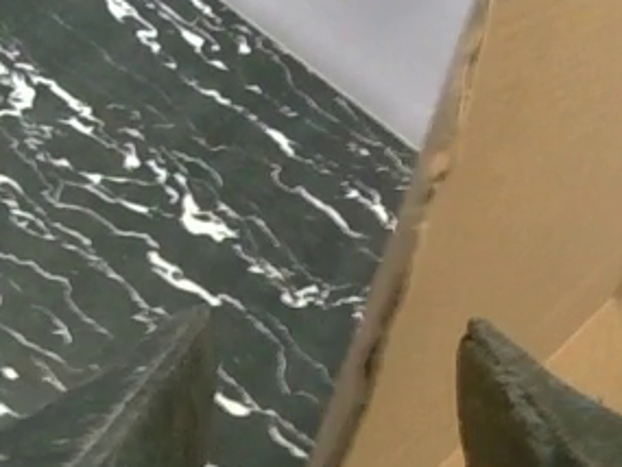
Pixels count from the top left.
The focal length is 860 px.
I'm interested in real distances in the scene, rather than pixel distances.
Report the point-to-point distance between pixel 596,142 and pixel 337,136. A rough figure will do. ~51 centimetres
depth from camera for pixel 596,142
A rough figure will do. ~21 centimetres
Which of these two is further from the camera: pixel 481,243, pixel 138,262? Pixel 138,262
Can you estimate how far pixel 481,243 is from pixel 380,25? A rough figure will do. ~59 centimetres
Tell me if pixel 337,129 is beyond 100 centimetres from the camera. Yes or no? No
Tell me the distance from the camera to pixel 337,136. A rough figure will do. ~71 centimetres
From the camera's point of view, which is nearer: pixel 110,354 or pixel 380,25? Pixel 110,354
